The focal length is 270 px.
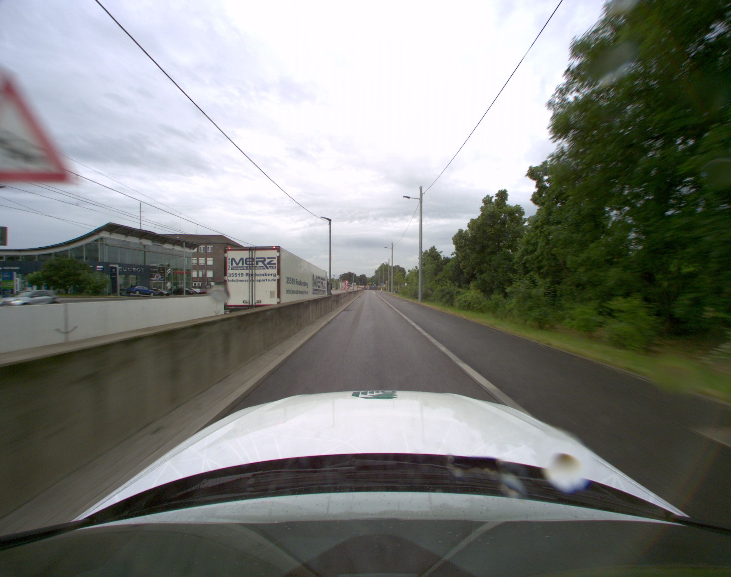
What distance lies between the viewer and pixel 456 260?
29.1m

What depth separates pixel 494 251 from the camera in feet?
81.5

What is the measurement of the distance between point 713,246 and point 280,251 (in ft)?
42.2

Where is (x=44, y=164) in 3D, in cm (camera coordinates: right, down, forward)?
(-219, -81, 184)

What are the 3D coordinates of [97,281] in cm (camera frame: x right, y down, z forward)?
(-3958, -71, 3960)

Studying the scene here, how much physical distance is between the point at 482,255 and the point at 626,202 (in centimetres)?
1486

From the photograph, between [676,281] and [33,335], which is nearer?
[33,335]

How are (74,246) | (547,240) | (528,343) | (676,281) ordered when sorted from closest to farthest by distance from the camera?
(528,343) < (676,281) < (547,240) < (74,246)

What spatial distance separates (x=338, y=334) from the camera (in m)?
8.70

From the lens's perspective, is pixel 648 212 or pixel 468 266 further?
pixel 468 266

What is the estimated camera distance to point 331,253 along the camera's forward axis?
17.1 meters

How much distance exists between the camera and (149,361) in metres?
2.81

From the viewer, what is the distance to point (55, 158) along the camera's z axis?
183cm

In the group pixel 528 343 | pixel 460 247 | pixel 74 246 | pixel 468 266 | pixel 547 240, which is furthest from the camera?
pixel 74 246

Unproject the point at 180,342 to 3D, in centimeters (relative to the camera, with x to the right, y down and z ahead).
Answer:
(-231, 66, 332)

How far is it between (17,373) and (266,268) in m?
7.23

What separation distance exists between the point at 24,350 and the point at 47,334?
1.05 m

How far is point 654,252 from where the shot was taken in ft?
29.8

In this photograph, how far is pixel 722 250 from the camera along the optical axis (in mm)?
5158

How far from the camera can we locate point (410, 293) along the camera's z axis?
38.8 m

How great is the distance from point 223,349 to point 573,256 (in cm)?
1522

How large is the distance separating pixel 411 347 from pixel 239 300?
837 centimetres

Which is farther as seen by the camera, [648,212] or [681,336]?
[681,336]
